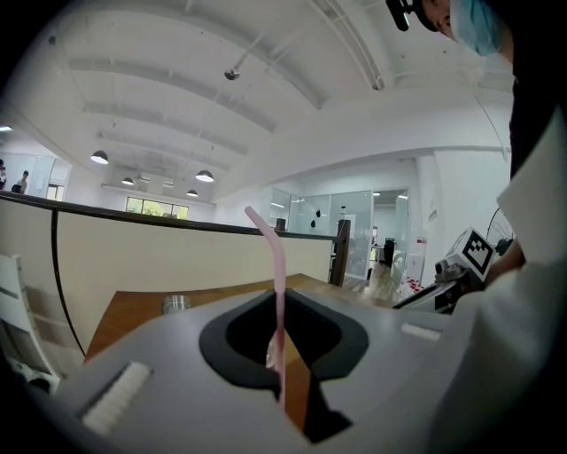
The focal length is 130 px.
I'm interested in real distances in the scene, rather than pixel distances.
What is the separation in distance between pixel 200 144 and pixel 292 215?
4.060 m

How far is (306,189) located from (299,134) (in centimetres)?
235.5

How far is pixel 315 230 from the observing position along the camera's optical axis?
14.893ft

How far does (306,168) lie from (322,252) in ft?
6.223

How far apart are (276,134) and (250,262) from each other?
379.4 cm

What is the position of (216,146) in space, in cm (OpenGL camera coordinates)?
(-214.2, 259.9, -380.2)

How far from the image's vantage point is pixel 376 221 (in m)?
4.549

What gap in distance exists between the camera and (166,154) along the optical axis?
3579mm

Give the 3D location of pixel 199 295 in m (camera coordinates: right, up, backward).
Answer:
(-0.323, -0.281, -0.446)

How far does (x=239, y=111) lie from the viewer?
8.500 ft

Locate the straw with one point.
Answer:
(277, 301)

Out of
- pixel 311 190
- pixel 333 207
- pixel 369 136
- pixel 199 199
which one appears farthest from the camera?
pixel 199 199

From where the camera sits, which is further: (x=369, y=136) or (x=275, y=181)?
(x=275, y=181)

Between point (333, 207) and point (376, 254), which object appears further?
point (376, 254)

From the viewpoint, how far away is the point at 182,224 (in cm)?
46.0

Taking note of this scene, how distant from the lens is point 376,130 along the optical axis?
1458mm

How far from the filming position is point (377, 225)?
4488 millimetres

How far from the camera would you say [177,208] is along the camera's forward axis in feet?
15.401
